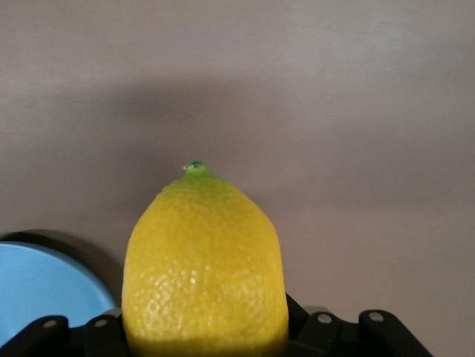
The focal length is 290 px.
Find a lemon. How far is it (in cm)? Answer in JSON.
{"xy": [203, 290], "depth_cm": 8.0}
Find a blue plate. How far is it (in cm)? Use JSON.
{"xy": [43, 282], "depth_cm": 29.3}
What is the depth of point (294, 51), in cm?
22.6
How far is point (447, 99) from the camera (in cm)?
23.4
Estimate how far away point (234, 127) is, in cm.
24.7
